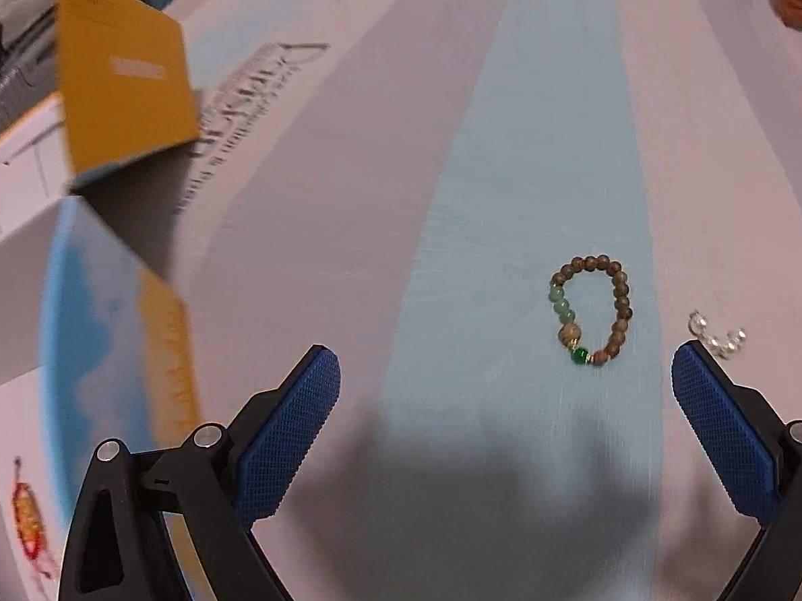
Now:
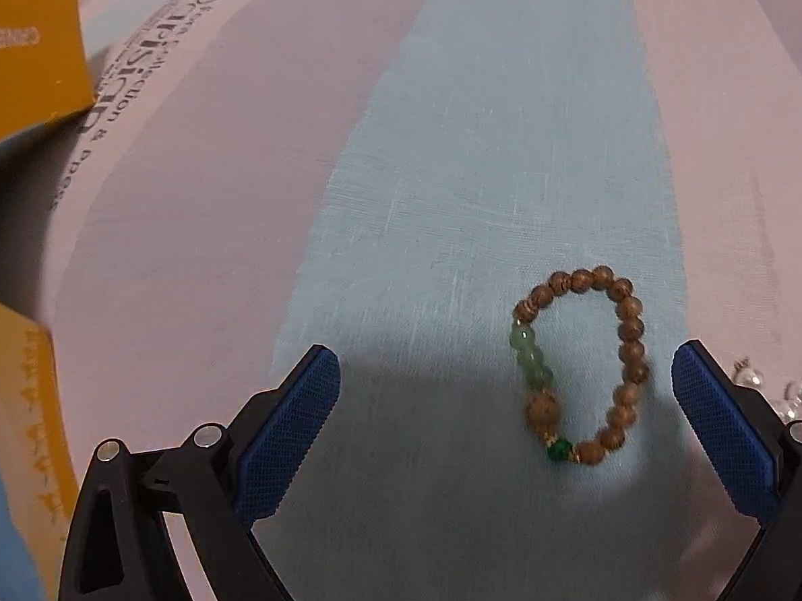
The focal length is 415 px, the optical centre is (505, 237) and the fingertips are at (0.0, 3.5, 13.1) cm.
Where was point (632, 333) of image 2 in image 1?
[622, 292]
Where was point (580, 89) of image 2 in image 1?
[591, 147]
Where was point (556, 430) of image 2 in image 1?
[578, 342]
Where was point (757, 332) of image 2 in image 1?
[704, 296]
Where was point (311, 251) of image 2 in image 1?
[422, 247]
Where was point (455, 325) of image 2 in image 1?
[516, 289]
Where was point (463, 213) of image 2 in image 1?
[519, 226]
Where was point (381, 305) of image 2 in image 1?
[471, 278]
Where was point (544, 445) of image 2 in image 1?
[570, 350]
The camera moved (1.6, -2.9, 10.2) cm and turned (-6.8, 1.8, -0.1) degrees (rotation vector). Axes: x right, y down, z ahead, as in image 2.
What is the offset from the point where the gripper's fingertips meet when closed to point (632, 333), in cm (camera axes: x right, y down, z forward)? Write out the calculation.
Match in image 1: (622, 292)
Lens distortion: small
Corrected for the turn = (622, 292) rotated by (6.8, -1.8, 0.1) degrees = (607, 242)
Disparity in y = 242 − 333 = -91 px
Pixels from centre = 242 − 237 = 5 px
Depth = (focal length × move down − pixels from centre × move ahead) ÷ disparity = (415 × (-2.9) − 5 × 10.2) ÷ (-91) = (-1203.5 − 51) ÷ (-91) = -1254.5 ÷ (-91) = 13.8 cm
Right of the camera ≈ 4.4 cm
Down from the camera ≈ 3.3 cm
From the fingertips = (right, down, depth) − fingertips = (4.4, 3.3, 13.8) − (0.0, 3.5, 13.1) = (4.4, -0.2, 0.7) cm
Between the fingers? maybe
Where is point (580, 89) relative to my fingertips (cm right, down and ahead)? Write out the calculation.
Match in image 1: (591, 147)
Lens distortion: small
Corrected for the turn = (591, 147) rotated by (6.8, -1.8, 0.1) degrees = (580, 95)
Disparity in y = 95 − 89 = 6 px, too small to triangulate
Estimated depth ≈ 20.3 cm
Right of the camera ≈ 3.9 cm
Down from the camera ≈ -7.7 cm
From the fingertips = (right, down, depth) − fingertips = (3.9, -7.7, 20.3) − (0.0, 3.5, 13.1) = (3.9, -11.2, 7.2) cm
Between the fingers? no
